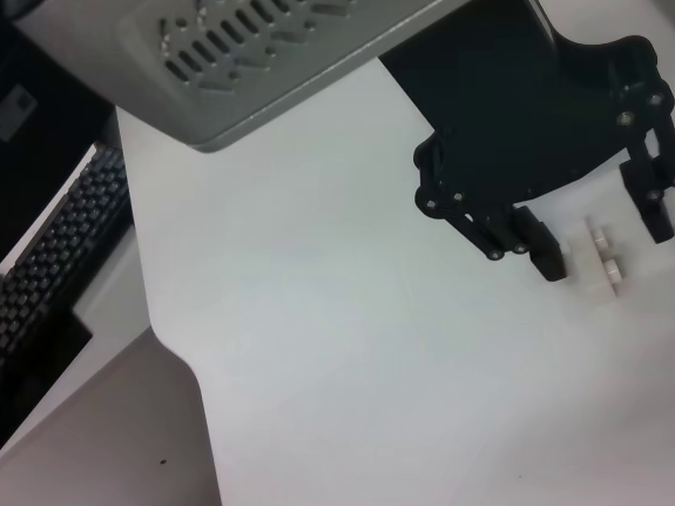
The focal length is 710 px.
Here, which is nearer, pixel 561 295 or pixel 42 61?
pixel 561 295

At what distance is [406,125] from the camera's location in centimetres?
37.9

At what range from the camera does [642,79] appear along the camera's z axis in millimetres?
192

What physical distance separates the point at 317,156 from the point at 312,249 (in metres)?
0.061

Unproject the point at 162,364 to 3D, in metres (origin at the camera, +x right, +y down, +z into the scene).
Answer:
(-0.181, 0.116, 0.744)

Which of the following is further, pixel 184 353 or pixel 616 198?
pixel 184 353

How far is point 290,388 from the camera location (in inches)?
13.32

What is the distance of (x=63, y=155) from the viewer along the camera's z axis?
0.744 m

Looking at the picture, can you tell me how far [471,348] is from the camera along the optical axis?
299 mm

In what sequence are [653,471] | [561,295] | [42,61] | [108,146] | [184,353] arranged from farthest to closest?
[108,146] → [42,61] → [184,353] → [561,295] → [653,471]

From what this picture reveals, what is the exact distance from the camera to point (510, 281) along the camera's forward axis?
0.304 m

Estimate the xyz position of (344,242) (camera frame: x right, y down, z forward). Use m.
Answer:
(0.004, -0.005, 0.364)

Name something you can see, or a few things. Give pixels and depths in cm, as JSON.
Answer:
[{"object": "small white block", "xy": [596, 260], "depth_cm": 28.6}, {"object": "keyboard", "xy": [39, 269], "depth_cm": 80.5}]

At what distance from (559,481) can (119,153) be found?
0.690m

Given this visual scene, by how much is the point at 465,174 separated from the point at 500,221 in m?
0.034

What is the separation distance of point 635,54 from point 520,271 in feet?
0.419

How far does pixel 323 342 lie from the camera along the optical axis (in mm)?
341

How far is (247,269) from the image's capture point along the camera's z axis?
0.392 meters
